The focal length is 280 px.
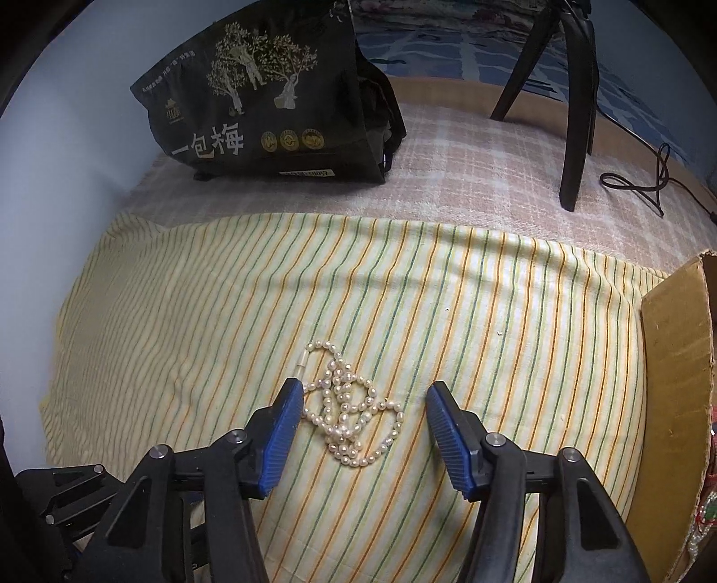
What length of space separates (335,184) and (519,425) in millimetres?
192

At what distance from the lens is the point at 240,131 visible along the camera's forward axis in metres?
0.164

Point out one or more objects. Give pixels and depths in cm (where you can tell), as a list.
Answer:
- black cable (658,188)
- open cardboard box (671,381)
- black snack bag (278,108): 13.9 cm
- pink checked cloth (447,180): 17.2 cm

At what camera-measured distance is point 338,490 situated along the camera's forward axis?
11.0 centimetres

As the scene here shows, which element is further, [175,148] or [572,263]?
[175,148]

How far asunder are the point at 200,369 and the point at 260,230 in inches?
4.03

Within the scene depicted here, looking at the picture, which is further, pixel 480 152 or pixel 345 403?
pixel 480 152

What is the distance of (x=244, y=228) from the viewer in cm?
18.4

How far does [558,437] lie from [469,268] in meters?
0.100

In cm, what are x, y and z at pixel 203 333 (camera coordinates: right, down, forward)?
(-10.2, 1.4, 15.7)

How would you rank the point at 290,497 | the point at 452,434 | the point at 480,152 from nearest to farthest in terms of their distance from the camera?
the point at 452,434 < the point at 290,497 < the point at 480,152

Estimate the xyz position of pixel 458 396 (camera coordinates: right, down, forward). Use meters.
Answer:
(0.045, 0.039, 0.117)

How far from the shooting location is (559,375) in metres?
0.108

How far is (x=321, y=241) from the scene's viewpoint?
164mm

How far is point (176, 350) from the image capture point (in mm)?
158

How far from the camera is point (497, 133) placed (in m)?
0.188

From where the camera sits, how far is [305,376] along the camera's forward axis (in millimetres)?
135

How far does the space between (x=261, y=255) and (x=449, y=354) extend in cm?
12.8
